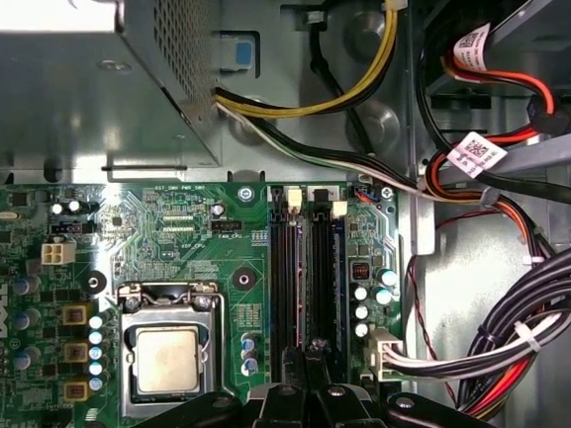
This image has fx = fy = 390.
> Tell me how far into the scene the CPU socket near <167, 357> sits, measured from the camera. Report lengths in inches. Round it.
7 inches
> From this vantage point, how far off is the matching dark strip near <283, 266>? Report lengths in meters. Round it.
0.20 meters
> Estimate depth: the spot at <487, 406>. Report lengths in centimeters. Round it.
15 centimeters
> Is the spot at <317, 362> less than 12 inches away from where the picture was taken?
Yes
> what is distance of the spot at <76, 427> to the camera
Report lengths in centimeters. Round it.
19 centimeters
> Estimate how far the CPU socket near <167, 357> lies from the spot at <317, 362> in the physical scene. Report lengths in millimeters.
93 millimeters
